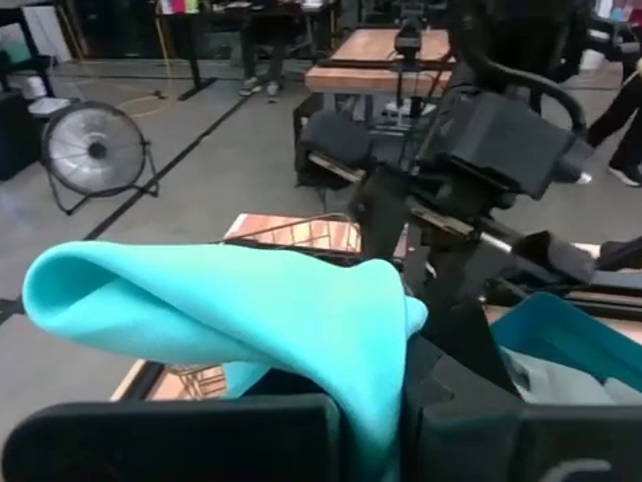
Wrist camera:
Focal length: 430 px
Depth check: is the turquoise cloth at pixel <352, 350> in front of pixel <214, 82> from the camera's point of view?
yes
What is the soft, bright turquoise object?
It is a piece of cloth.
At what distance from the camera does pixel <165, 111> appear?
Pixel <165, 111> sits 3.90 metres from the camera.
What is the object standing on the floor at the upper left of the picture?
It is a round floor fan on a metal stand.
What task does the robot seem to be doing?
It seems to be picking up and moving pieces of cloth.
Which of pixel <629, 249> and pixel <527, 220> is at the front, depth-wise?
Of pixel <629, 249> and pixel <527, 220>, the shallower in depth is pixel <629, 249>.
